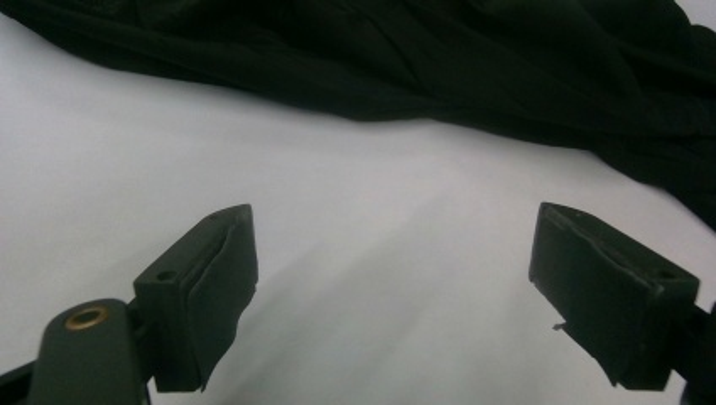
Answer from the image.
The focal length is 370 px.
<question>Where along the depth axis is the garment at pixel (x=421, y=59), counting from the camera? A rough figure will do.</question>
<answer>Approximately 0.17 metres.</answer>
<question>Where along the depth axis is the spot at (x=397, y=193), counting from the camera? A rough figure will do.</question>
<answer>Approximately 0.15 metres.</answer>
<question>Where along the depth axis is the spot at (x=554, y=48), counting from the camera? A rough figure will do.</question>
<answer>Approximately 0.18 metres.</answer>
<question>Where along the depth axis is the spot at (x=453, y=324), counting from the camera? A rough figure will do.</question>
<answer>Approximately 0.13 metres.</answer>
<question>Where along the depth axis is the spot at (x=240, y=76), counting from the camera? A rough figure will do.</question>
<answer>Approximately 0.17 metres.</answer>
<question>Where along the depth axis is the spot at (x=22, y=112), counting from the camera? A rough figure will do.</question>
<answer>Approximately 0.15 metres.</answer>
